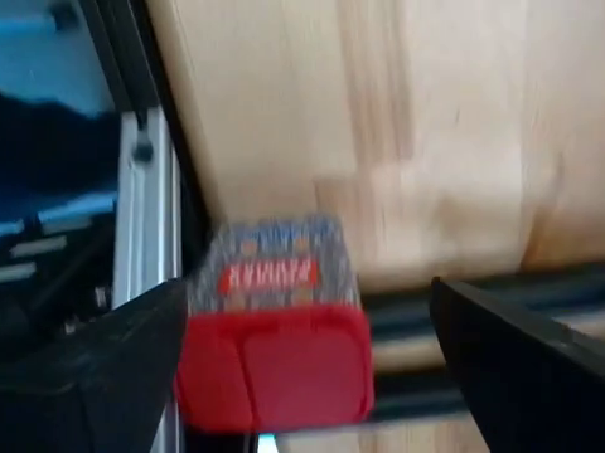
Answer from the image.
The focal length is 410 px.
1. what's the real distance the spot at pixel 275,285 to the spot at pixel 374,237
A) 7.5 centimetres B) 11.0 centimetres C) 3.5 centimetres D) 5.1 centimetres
A) 7.5 centimetres
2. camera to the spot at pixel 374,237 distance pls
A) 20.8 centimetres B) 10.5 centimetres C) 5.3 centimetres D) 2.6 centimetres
A) 20.8 centimetres
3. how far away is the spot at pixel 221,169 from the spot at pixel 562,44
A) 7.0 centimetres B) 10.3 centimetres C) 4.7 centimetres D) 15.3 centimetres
D) 15.3 centimetres
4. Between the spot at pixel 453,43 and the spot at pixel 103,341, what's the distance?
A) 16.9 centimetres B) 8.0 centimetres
A) 16.9 centimetres
